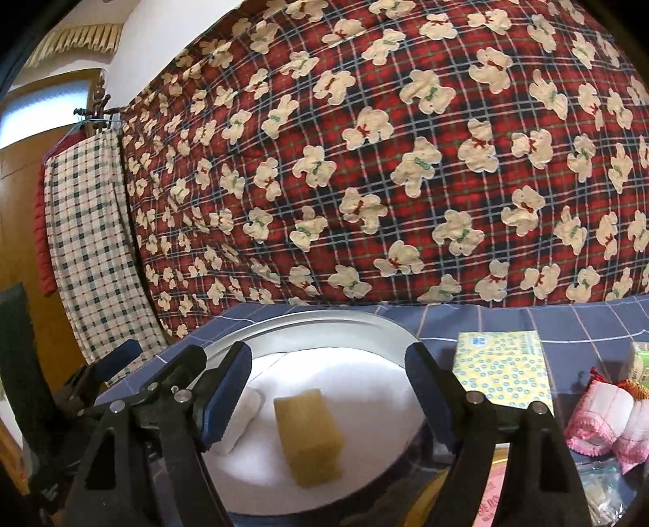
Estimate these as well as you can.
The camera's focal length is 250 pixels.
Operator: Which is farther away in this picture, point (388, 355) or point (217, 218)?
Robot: Point (217, 218).
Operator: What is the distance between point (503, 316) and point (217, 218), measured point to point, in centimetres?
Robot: 57.4 cm.
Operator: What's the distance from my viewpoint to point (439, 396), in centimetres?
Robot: 7.4 cm.
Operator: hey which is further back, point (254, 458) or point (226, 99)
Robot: Point (226, 99).
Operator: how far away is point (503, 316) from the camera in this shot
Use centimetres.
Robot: 30.5 cm.
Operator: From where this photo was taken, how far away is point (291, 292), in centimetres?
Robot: 52.4 cm.
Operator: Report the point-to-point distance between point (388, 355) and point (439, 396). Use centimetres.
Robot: 21.7 cm.
